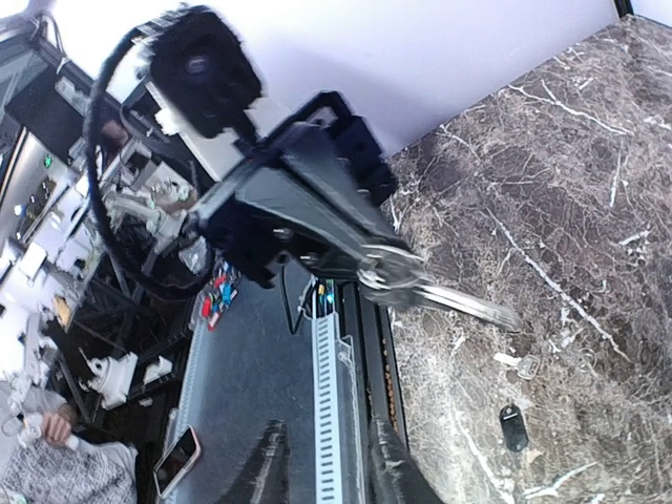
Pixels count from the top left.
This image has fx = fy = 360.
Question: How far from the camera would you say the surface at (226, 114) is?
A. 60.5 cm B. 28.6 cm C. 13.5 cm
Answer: C

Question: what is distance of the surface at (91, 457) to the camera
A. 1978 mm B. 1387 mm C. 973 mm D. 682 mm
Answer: D

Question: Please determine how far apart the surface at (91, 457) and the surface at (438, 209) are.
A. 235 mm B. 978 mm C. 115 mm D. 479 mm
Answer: B

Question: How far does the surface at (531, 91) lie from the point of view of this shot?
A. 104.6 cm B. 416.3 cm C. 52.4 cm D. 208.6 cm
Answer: C

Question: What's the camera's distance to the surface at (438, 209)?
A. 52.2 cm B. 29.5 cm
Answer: A

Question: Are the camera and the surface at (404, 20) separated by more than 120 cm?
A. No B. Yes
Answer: A

